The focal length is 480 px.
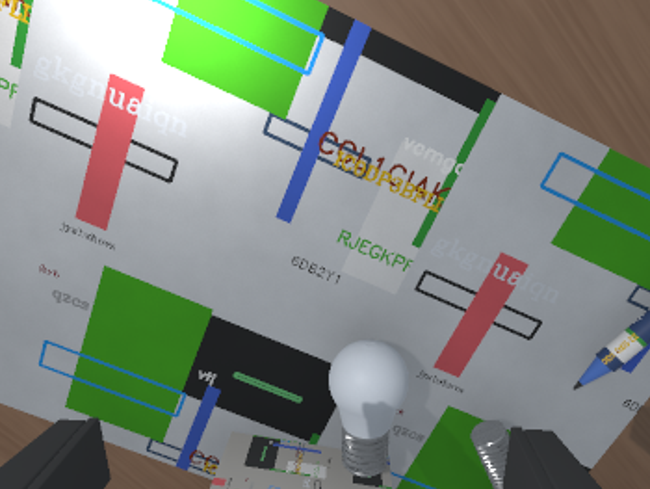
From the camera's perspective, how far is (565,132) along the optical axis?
0.225 metres

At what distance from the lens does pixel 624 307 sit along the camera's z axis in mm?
246

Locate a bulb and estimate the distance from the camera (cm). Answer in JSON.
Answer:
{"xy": [366, 402], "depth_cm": 22.5}

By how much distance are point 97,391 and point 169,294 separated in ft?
0.263

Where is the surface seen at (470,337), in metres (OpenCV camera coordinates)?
(0.080, 0.051, 0.257)

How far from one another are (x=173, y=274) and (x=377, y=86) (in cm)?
14.0

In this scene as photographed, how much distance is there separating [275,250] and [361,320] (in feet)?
0.196

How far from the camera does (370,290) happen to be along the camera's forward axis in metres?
0.253

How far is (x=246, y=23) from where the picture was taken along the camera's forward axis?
22.2 centimetres

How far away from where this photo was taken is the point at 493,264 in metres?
0.245

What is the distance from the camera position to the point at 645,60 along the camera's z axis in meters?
0.215

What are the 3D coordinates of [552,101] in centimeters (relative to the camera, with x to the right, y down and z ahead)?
(10.4, -6.5, 22.2)

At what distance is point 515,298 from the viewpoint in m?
0.249

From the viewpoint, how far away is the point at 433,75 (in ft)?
0.729
